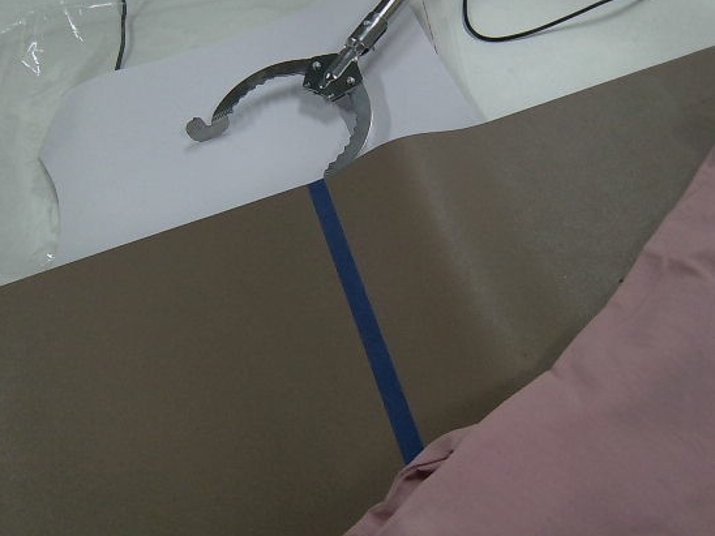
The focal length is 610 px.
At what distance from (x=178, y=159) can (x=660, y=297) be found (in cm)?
37.0

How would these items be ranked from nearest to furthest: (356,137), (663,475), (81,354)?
(663,475)
(81,354)
(356,137)

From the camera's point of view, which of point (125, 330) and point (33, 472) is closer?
point (33, 472)

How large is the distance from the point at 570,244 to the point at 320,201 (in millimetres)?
131

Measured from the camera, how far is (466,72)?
0.502m

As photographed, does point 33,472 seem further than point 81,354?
No

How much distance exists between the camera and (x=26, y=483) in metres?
0.276

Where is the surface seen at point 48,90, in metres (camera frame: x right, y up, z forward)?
(-0.280, 0.161, 0.557)

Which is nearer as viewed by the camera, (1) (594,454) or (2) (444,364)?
(1) (594,454)

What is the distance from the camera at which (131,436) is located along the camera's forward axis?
280mm

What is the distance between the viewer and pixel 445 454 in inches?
10.11

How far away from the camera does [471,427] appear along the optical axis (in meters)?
0.260

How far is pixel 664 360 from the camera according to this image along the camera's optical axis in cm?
26.4

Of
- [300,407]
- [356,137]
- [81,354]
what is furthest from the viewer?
[356,137]

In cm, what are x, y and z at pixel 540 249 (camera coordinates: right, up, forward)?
(9.0, 0.9, 29.8)

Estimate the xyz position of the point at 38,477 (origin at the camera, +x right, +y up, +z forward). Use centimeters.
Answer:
(-14.5, -9.6, 27.7)

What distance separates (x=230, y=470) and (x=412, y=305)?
0.367 feet

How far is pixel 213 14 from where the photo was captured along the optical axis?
22.83 inches

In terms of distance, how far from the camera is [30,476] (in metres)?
0.278

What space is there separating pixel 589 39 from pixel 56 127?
45.7 cm

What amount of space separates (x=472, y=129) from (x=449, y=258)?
84 millimetres

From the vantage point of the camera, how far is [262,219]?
12.97 inches

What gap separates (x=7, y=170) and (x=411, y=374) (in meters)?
0.420
